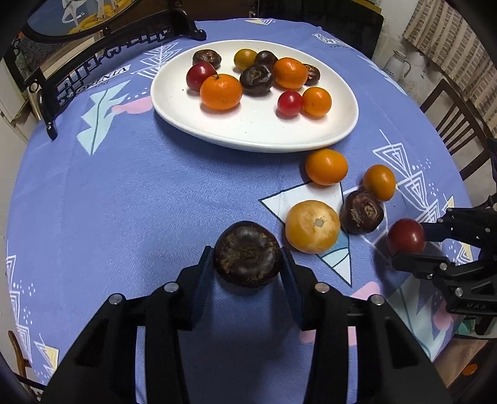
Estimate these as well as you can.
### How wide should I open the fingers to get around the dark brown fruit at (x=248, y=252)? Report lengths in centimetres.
The width across the dark brown fruit at (x=248, y=252) works out to 4.0 centimetres.

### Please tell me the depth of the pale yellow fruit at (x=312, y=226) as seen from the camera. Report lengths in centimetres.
The camera sees the pale yellow fruit at (x=312, y=226) at a depth of 12.5 centimetres.

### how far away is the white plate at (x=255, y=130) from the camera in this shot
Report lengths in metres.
The white plate at (x=255, y=130) sits 0.183 metres from the camera.

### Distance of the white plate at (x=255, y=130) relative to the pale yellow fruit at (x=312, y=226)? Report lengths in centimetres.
From the pale yellow fruit at (x=312, y=226) to the white plate at (x=255, y=130) it is 11.2 centimetres.

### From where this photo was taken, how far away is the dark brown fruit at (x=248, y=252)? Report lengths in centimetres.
The camera is separated from the dark brown fruit at (x=248, y=252) by 10.6 centimetres.

